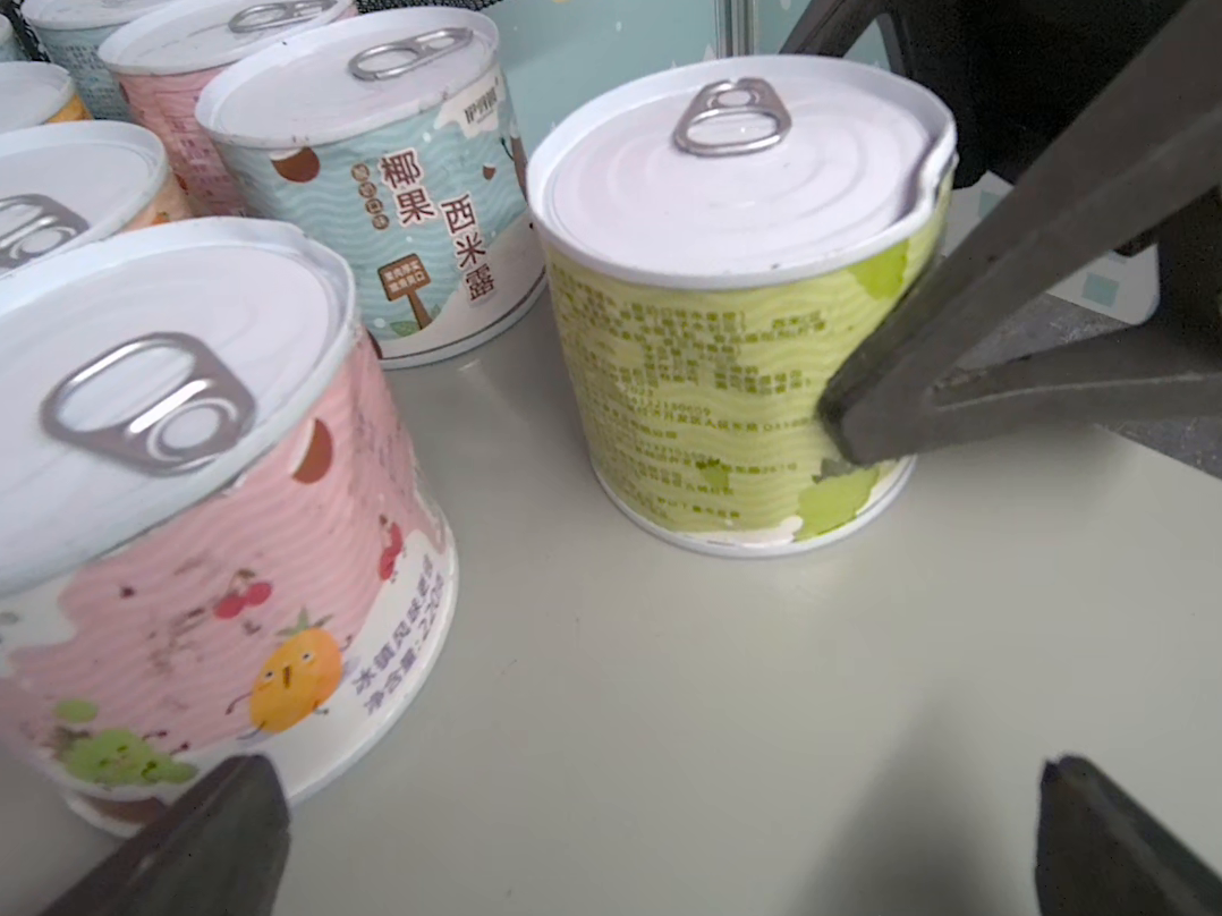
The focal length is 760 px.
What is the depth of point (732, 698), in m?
0.128
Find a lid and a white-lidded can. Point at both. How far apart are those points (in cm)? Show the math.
Lid: pixel (754, 170), depth ≈ 12.9 cm
White-lidded can: pixel (74, 14), depth ≈ 25.9 cm
Gap across the image ≈ 23.1 cm
Depth gap = 25.9 − 12.9 = 13.0 cm
Distance = √(gap across the image² + depth gap²) = √(23.1² + 13.0²) = 26.5 cm
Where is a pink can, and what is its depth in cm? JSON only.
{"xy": [103, 491], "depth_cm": 9.3}
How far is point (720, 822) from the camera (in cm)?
11.5
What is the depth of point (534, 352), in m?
0.202
